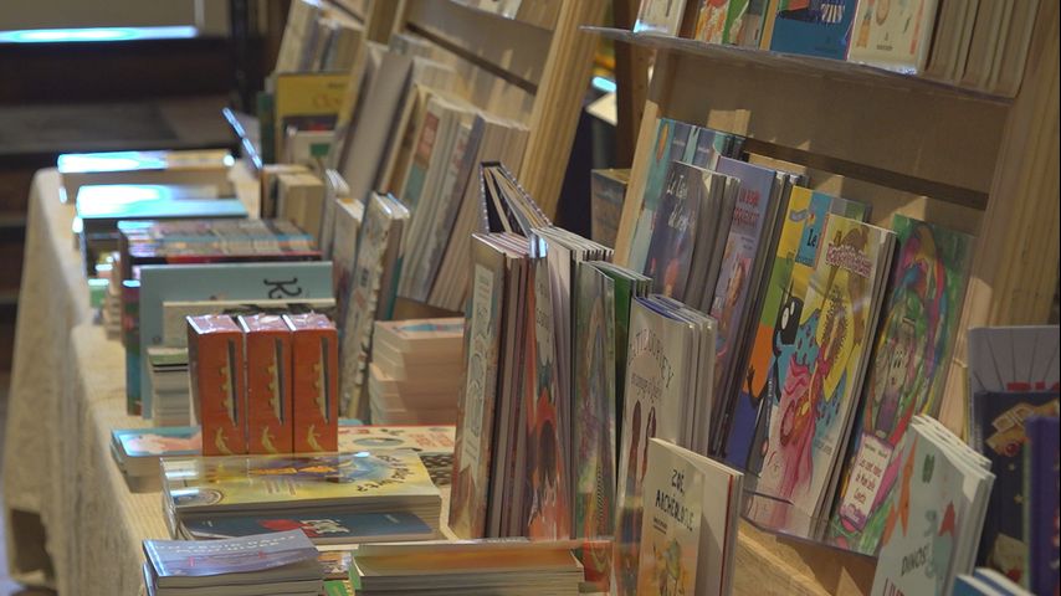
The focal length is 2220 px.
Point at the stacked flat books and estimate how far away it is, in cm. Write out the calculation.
Pixel: (296, 487)
Endpoints: (164, 489), (432, 484)
Apparent span = √((432 - 164)² + (489 - 484)²) = 268 px
True span ≈ 23.8 cm
Depth = focal length · true span / apparent span = 2220 · 23.8 / 268 = 197.1 cm
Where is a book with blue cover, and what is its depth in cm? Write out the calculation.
Pixel: (313, 527)
Endpoints: (182, 527), (432, 529)
Apparent span = √((432 - 182)² + (529 - 527)²) = 250 px
True span ≈ 21.7 cm
Depth = focal length · true span / apparent span = 2220 · 21.7 / 250 = 192.7 cm
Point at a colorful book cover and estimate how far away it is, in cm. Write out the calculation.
Pixel: (902, 371)
Endpoints: (852, 548), (944, 227)
Apparent span = √((944 - 852)² + (548 - 227)²) = 334 px
True span ≈ 24.0 cm
Depth = focal length · true span / apparent span = 2220 · 24.0 / 334 = 159.5 cm
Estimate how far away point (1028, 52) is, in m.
1.460
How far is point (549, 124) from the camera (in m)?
2.274
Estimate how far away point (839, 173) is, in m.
1.720
